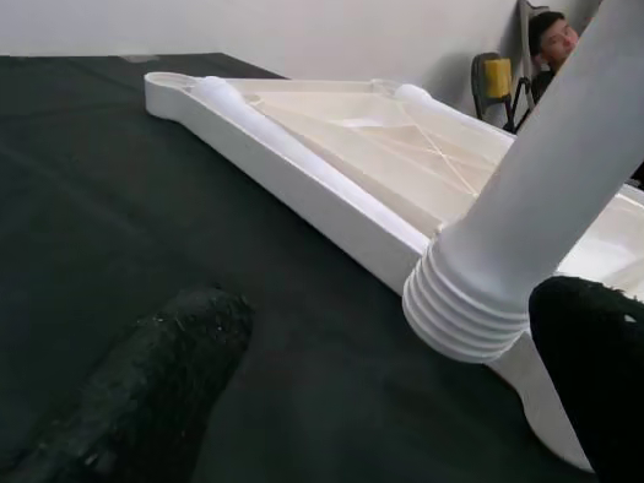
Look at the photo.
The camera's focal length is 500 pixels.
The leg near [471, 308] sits 19.5 cm from the camera.
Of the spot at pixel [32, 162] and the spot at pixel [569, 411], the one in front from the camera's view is the spot at pixel [569, 411].
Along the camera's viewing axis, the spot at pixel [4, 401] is 21.3 cm out.
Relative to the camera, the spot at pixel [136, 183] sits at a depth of 40.8 cm.
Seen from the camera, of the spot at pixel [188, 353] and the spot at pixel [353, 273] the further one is the spot at pixel [353, 273].
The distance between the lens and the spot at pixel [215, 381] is 8.5 cm.
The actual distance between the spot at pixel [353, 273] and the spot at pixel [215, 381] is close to 27.9 cm.
